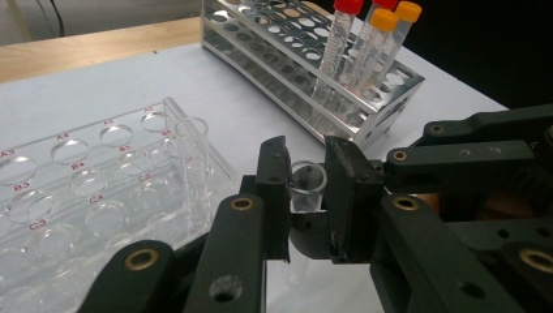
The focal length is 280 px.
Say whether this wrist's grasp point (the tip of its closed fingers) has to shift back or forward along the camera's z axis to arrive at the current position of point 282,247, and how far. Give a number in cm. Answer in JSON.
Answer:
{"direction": "back", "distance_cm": 2.9}

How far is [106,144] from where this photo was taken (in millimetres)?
159

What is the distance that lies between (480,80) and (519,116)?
0.975m

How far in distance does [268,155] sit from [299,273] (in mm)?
140

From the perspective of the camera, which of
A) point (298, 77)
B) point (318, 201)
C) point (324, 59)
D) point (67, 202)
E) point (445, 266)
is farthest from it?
point (298, 77)

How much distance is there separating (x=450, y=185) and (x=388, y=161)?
0.028 meters

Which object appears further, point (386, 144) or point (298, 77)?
point (386, 144)

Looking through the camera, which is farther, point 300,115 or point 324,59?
point 300,115

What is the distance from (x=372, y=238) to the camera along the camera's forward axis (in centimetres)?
8.1

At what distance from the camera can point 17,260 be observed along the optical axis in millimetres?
116

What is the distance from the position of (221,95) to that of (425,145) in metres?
0.238

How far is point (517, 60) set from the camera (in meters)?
0.799

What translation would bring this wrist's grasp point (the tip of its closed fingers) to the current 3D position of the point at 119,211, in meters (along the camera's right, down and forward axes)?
(-0.086, 0.025, 0.025)

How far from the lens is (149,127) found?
0.174 m

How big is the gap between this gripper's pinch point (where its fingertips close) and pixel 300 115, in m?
0.190

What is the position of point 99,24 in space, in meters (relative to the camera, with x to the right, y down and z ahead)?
(-1.008, -0.758, 1.604)

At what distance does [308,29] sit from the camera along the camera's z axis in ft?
0.988

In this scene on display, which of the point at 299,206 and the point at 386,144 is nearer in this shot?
the point at 299,206

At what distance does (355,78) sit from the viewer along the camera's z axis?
25.4 centimetres

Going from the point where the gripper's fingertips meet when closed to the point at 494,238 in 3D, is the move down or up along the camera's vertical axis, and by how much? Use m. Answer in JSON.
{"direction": "down", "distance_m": 0.019}

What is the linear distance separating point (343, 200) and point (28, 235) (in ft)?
0.440

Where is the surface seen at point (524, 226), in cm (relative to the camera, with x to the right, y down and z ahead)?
(7.1, 2.0, 8.0)

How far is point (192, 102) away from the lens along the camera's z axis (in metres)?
0.299

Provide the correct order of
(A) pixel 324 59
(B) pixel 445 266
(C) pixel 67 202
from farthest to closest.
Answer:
(A) pixel 324 59, (C) pixel 67 202, (B) pixel 445 266

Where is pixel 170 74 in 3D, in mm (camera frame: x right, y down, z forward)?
(-120, -93, 321)

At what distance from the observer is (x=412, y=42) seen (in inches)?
39.95
